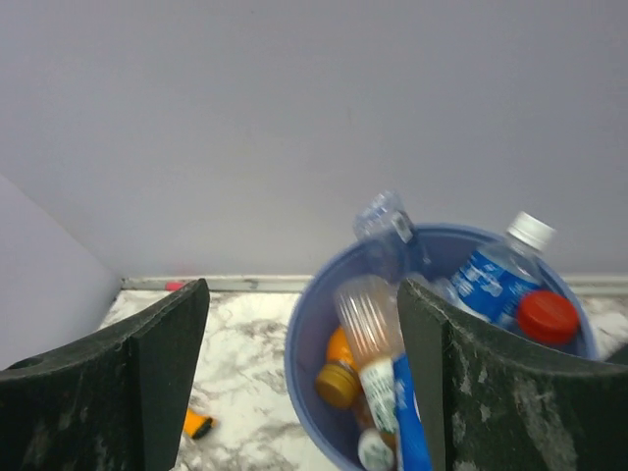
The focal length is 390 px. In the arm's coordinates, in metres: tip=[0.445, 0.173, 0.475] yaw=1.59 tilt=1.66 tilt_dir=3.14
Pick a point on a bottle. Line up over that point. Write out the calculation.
Bottle: at (500, 274)
Where the gripper would land: (391, 462)
Offset right in the picture ≈ 0.116 m
Offset up in the picture ≈ 0.108 m
Picture right, in the arm's axes = (cos(yaw), sin(yaw)) = (cos(1.59), sin(1.59)) = (-0.019, 1.000)
Picture up, in the arm's axes = (-sin(yaw), cos(yaw)) = (-1.000, -0.019)
Move = offset right * picture right + offset up * picture up = 0.116 * (-0.019, 1.000) + 0.108 * (-1.000, -0.019) = (-0.110, 0.114) m
New position = tip + move = (0.445, 0.173) + (-0.110, 0.114) = (0.335, 0.287) m
Length of the move = sqrt((-0.110)^2 + 0.114^2) = 0.158 m
Lined up before the move (within 0.02 m)? 0.158 >= 0.02, so no
